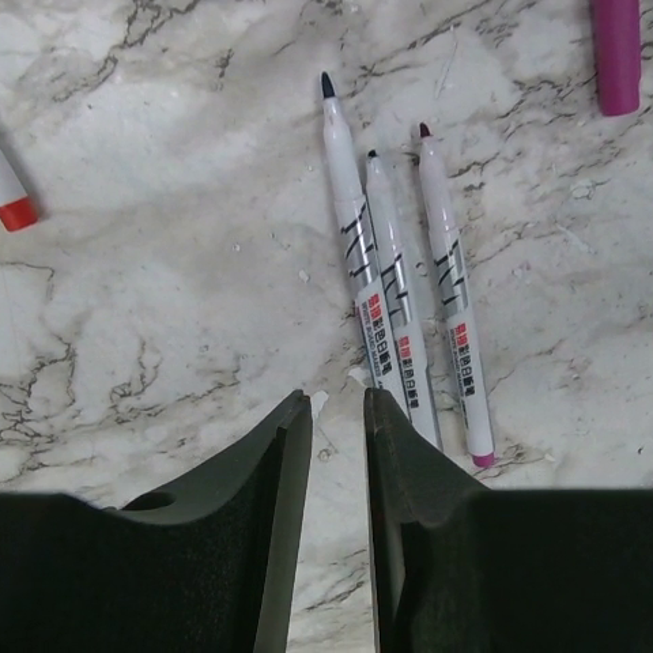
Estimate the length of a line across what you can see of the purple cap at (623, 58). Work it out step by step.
Real span: about 1.3 cm
Edge pixels: (595, 58), (640, 58)
Span in pixels = 640 - 595 = 45 px
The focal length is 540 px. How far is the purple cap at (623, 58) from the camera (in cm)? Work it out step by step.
Depth = focal length * real span / span in pixels = 540 * 1.3 / 45 = 15.6 cm
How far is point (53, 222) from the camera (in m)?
0.161
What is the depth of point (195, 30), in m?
0.146
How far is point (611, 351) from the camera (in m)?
0.210
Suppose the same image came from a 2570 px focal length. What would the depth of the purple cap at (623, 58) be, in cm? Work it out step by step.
Depth = focal length * real span / span in pixels = 2570 * 1.3 / 45 = 74.2 cm
